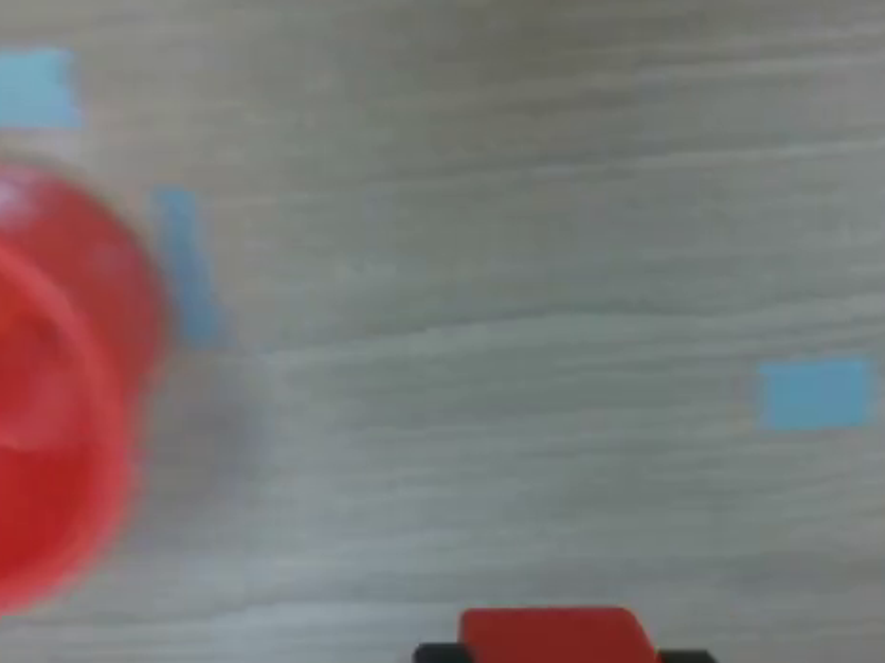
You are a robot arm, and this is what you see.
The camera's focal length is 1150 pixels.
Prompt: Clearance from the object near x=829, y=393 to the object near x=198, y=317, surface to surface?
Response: approx. 140 mm

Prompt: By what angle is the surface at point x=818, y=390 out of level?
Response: approx. 1°

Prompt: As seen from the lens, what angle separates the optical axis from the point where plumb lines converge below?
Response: approx. 22°

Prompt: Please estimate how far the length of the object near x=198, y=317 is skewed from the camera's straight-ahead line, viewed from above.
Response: approx. 7°

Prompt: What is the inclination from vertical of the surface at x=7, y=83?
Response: approx. 90°

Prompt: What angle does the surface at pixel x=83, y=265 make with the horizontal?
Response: approx. 81°

